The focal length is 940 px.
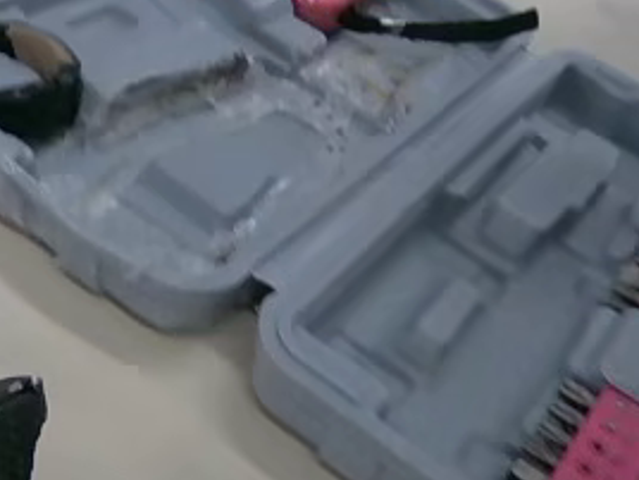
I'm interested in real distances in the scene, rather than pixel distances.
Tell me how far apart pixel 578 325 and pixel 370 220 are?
0.062 metres

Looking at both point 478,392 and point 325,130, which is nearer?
point 478,392

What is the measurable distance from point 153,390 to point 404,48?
170 mm

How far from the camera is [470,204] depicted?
26.8 centimetres

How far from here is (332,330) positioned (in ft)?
0.716

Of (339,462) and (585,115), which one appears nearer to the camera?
(339,462)

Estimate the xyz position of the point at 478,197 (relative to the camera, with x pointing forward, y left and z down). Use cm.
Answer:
(27.2, -4.5, -1.2)

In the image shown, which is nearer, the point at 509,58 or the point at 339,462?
the point at 339,462

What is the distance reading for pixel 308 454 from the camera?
203 millimetres

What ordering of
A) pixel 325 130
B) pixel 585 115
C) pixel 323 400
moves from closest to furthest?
1. pixel 323 400
2. pixel 325 130
3. pixel 585 115

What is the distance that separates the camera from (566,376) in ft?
0.757

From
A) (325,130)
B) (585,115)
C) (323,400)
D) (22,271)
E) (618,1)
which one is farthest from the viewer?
(618,1)

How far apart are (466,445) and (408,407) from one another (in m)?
0.015

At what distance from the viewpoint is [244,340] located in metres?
0.221

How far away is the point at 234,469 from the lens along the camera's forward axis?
197mm

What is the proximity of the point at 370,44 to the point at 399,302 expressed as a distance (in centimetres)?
12.3

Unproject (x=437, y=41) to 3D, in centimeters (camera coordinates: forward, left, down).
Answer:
(33.4, -4.0, -6.8)

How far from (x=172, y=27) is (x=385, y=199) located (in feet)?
0.305

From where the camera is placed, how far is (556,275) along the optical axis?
0.850ft

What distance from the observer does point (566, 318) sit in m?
0.249

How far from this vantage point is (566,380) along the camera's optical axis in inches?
8.95

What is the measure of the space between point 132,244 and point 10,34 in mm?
76

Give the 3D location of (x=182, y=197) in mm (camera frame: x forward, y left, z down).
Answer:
(247, 36, -11)
